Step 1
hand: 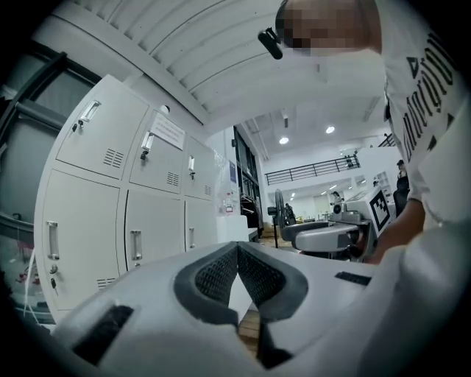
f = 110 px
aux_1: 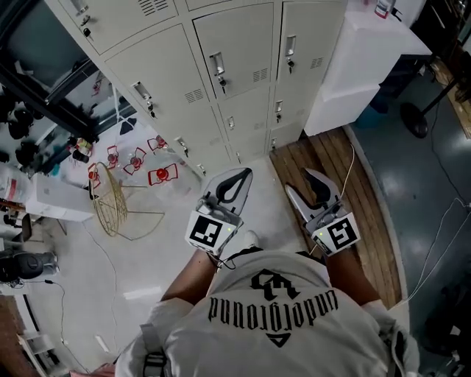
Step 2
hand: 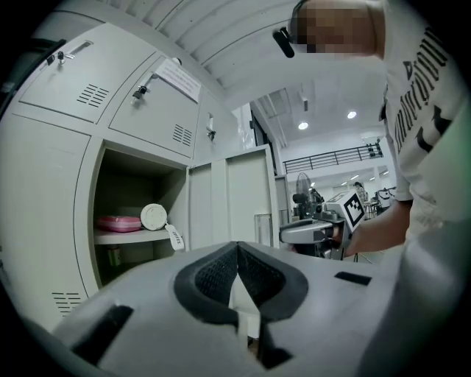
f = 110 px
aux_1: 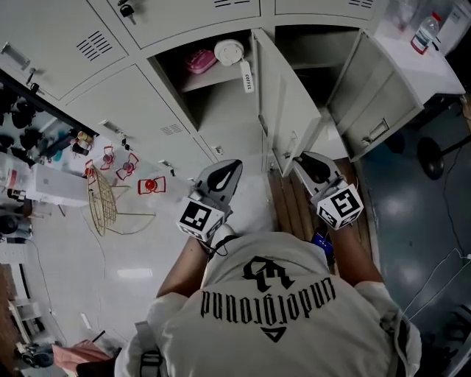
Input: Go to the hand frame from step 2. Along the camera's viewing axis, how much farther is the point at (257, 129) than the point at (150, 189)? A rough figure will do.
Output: Approximately 362 centimetres.
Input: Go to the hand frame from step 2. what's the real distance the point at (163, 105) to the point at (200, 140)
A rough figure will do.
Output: Looks like 18 centimetres.
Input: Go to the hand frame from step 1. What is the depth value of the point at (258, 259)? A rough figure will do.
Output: Depth: 7 centimetres.
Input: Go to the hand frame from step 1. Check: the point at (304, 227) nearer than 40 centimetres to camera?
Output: Yes
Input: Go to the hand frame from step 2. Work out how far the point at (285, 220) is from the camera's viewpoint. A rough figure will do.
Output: I'd estimate 45 centimetres.
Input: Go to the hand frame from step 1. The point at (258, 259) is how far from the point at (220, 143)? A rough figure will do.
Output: Close to 226 centimetres.
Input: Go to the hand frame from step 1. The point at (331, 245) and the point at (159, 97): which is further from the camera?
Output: The point at (159, 97).
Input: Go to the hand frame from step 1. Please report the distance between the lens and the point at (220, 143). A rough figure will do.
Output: Maybe 211 centimetres.
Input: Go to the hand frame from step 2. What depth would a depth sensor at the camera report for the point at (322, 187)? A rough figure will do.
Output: About 550 centimetres.
